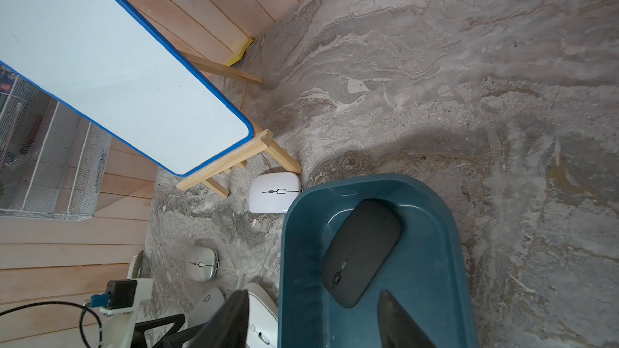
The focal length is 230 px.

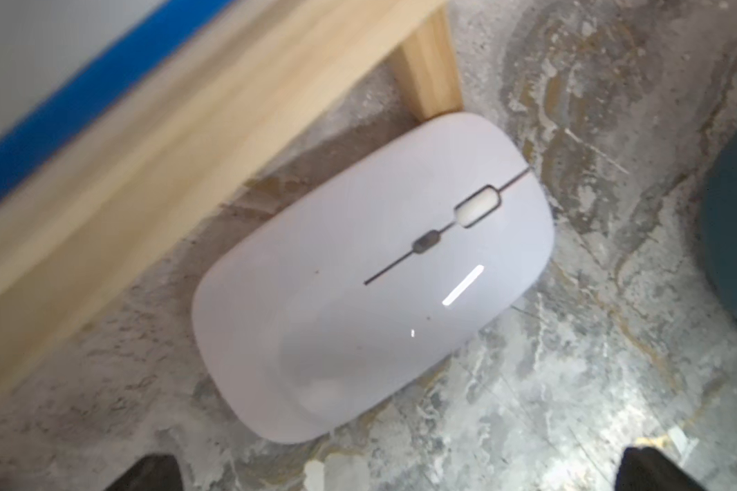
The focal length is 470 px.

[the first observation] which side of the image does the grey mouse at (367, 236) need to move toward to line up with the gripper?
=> left
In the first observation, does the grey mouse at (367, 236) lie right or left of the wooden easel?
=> right
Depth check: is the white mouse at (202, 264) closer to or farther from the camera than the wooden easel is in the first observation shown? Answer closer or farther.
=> farther
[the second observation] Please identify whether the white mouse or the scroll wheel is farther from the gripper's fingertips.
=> the scroll wheel
